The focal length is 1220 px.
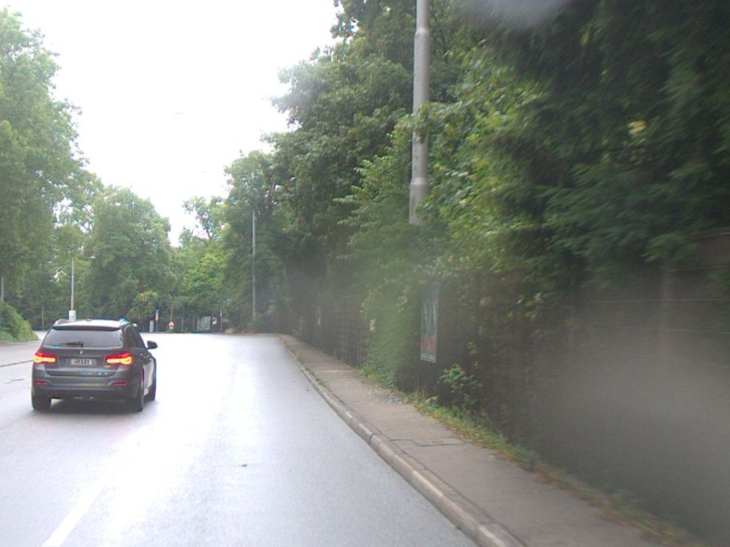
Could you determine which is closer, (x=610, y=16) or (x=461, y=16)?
(x=610, y=16)

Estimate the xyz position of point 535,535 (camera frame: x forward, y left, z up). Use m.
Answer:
(8.06, -1.12, -1.64)

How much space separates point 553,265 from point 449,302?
7.38 meters

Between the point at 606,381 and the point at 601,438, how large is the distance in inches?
18.1

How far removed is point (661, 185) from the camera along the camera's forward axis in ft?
32.3

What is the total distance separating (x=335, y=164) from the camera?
39366 mm

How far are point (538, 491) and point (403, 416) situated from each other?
742 centimetres

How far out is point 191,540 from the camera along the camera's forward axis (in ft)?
27.9

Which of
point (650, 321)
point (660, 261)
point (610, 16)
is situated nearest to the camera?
point (610, 16)

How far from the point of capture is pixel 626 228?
8.84 m

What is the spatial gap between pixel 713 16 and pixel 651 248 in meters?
1.59

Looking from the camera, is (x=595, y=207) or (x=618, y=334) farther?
(x=618, y=334)

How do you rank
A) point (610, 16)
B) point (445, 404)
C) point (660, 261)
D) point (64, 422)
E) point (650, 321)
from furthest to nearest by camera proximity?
point (445, 404)
point (64, 422)
point (650, 321)
point (660, 261)
point (610, 16)

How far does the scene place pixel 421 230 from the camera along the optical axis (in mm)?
23774

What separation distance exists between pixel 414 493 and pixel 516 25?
13.7 feet

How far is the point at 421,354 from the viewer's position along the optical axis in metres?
21.3

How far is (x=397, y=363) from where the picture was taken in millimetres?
21438

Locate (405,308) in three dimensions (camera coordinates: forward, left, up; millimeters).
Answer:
(21016, -685, -574)

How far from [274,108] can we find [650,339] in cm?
3377

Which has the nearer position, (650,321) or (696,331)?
(696,331)

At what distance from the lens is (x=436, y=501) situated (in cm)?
1059

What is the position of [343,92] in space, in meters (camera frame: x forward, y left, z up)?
(38.85, 0.69, 5.48)

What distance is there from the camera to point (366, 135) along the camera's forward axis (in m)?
38.5
